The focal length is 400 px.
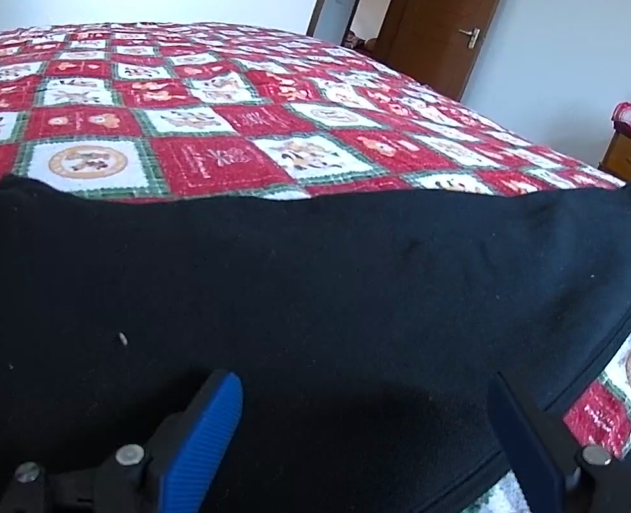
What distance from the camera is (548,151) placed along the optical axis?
58.0cm

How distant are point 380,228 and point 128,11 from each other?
229.9 centimetres

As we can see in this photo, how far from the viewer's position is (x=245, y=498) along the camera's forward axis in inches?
3.68

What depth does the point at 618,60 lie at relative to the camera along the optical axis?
4.957 feet

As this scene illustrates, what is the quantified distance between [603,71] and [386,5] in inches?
122.64

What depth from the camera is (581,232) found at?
0.249 meters

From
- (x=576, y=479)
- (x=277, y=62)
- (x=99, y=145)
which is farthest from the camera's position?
(x=277, y=62)

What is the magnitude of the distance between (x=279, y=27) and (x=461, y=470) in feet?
8.792

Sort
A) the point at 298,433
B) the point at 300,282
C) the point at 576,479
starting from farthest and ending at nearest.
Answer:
the point at 300,282 → the point at 298,433 → the point at 576,479

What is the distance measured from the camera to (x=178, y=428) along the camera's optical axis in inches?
3.25

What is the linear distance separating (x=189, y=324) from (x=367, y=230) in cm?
10.2

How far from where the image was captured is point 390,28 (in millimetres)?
2763

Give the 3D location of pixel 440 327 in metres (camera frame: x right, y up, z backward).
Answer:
(0.054, -0.031, -0.161)

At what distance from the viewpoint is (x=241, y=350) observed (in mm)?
126

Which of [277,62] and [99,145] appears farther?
[277,62]

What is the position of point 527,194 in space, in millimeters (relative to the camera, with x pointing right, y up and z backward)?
(172, 52, -285)

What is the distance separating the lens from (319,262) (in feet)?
0.546

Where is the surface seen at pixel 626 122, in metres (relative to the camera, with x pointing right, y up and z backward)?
(1.303, 0.602, -1.219)

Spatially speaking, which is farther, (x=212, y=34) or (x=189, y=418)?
(x=212, y=34)

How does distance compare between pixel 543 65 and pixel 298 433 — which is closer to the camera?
pixel 298 433

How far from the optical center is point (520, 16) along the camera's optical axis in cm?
194.4

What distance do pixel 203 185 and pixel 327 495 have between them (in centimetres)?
17.7

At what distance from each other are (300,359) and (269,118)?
29.3 centimetres
